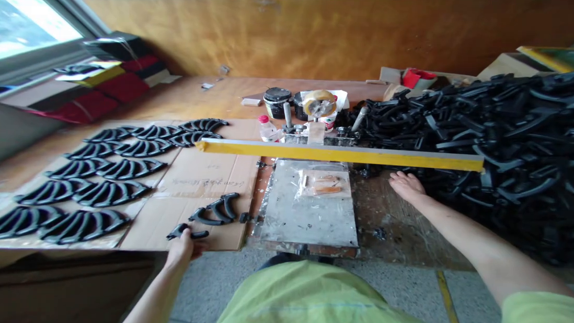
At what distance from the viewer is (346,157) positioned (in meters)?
0.141

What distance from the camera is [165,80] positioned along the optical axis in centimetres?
116.8

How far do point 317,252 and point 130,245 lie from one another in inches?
20.68

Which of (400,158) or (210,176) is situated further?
(210,176)

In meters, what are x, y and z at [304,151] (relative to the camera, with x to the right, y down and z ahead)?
(0.016, -0.013, 0.147)

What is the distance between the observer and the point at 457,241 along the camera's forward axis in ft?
0.946

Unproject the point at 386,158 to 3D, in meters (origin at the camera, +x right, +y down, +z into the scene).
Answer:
(0.088, -0.003, 0.137)

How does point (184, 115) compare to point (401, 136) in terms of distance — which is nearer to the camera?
point (401, 136)

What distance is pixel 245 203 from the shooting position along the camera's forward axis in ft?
1.850

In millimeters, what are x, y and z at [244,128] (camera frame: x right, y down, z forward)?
(-201, -212, 773)

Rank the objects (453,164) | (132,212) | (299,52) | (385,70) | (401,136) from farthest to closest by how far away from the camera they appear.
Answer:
1. (299,52)
2. (385,70)
3. (132,212)
4. (401,136)
5. (453,164)

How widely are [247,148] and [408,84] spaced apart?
898 millimetres

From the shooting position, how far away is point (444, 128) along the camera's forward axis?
455 millimetres

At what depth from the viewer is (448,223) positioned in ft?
1.023

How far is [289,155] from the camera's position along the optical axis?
0.150 m

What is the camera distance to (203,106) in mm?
953

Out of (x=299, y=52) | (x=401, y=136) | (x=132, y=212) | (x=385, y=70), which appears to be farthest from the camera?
(x=299, y=52)

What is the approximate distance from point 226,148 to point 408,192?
1.665ft

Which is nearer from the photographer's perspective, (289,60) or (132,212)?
(132,212)

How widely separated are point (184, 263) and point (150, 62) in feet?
4.742

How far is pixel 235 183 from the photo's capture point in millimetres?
608

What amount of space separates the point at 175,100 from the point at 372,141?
1.154 meters

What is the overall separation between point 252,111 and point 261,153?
837 millimetres
